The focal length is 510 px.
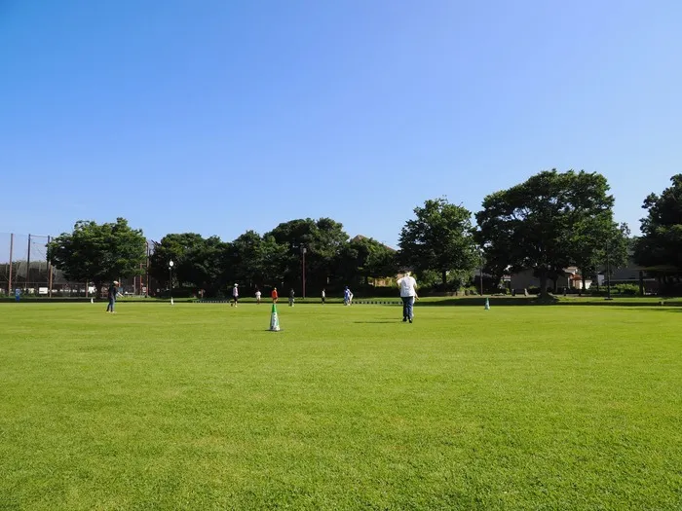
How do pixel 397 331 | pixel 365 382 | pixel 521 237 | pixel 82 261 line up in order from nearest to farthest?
pixel 365 382 → pixel 397 331 → pixel 521 237 → pixel 82 261

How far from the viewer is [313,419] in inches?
189

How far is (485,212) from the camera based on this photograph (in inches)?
2028

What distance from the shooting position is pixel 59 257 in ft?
203

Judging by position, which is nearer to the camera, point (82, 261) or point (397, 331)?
point (397, 331)

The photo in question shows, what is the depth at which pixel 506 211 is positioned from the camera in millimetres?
50281

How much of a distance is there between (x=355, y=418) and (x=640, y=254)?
6469cm

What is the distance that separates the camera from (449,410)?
5.06 meters

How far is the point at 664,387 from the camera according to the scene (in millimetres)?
6055

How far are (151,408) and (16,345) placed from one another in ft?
25.1

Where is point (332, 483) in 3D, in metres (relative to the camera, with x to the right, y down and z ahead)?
(-0.05, 1.48, 3.32)

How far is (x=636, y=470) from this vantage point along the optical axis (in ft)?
11.4

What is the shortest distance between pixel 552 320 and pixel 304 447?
17.3 metres

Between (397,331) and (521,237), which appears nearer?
(397,331)

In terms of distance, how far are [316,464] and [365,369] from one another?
3970mm

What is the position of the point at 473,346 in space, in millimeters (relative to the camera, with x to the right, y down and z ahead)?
(2731, 1874, 10586)

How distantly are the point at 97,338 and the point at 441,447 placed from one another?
1089 cm

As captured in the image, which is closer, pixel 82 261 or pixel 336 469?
pixel 336 469

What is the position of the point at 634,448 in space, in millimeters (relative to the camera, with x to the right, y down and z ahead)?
(2235, 1468, 3895)

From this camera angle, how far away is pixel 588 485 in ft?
10.7

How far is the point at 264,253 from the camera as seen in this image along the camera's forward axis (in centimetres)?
7181

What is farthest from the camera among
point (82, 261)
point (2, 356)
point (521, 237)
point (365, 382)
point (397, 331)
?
point (82, 261)

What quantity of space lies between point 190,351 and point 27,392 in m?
3.82
